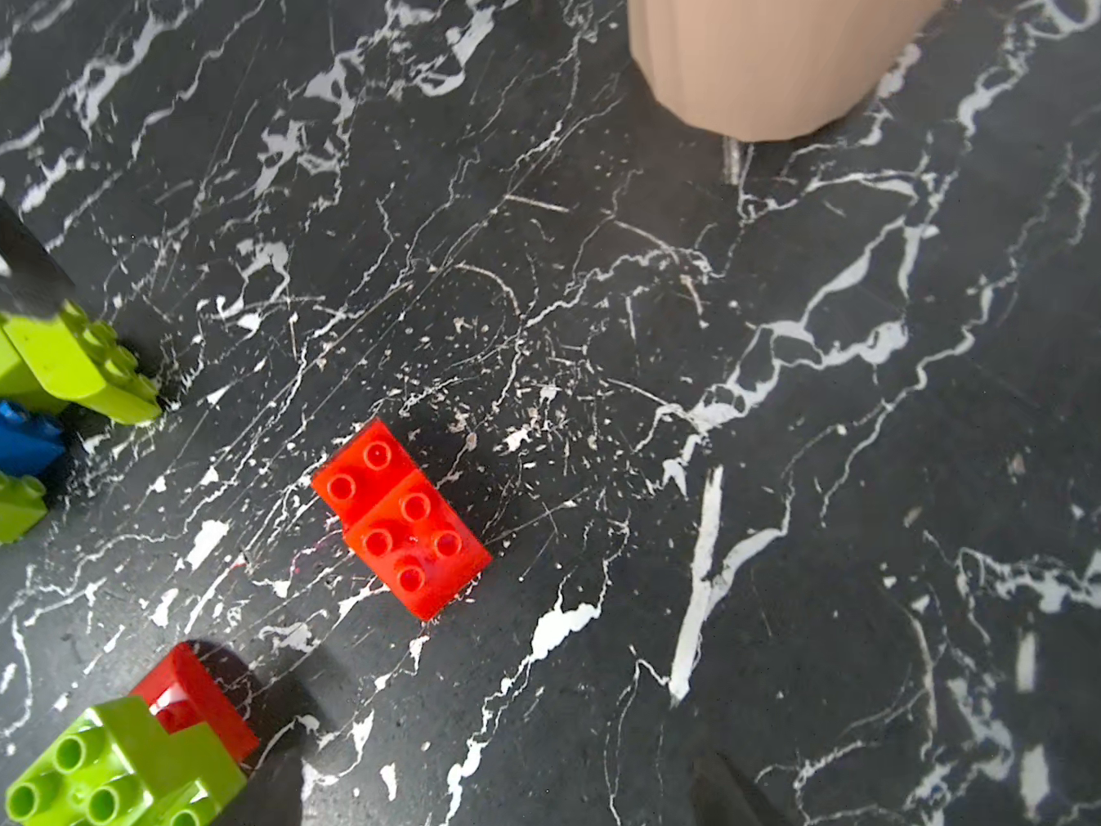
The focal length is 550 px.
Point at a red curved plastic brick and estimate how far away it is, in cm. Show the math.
Position in the image: (405, 531)
Endpoints: (340, 452), (456, 594)
Size in the image = √((456 − 340)² + (594 − 452)²) = 183 px
Actual size ≈ 6.2 cm
Depth = focal length × actual size / size in the image = 550 × 6.2 / 183 = 18.6 cm
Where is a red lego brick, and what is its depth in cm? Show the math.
Position in the image: (181, 692)
Endpoints: (157, 666), (244, 758)
Size in the image = √((244 − 157)² + (758 − 666)²) = 127 px
Actual size ≈ 4.4 cm
Depth = focal length × actual size / size in the image = 550 × 4.4 / 127 = 19.1 cm
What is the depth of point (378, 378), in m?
0.228
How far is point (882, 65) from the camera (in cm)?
19.9
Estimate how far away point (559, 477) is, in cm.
21.5
